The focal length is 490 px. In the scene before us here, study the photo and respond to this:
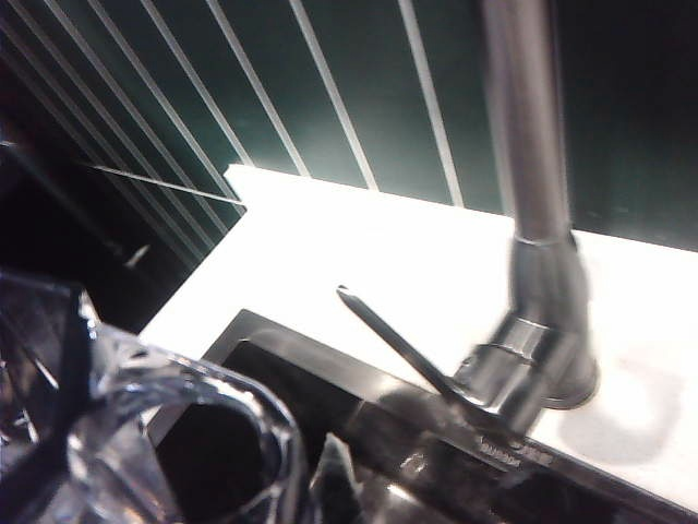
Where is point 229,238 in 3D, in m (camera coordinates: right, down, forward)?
(-0.134, -0.023, 0.529)

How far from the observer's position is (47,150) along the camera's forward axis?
832 mm

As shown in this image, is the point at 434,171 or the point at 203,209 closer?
the point at 434,171

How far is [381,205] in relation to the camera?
0.406m

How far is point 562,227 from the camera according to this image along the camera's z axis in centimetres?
20.7

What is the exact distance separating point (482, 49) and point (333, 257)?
314 millimetres

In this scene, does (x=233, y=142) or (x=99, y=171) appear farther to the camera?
(x=99, y=171)

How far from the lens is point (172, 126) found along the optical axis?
0.528 m

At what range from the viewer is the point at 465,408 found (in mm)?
235

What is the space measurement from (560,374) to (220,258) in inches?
14.12

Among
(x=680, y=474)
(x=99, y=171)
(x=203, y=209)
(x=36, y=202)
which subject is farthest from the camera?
(x=36, y=202)

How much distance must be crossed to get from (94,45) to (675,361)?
0.558 meters

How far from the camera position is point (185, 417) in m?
0.411

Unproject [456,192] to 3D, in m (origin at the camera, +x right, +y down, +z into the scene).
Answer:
(0.072, -0.048, 0.352)

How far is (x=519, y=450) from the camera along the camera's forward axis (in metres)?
0.293

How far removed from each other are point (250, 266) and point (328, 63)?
22.7 cm

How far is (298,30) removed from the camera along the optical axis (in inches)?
12.56
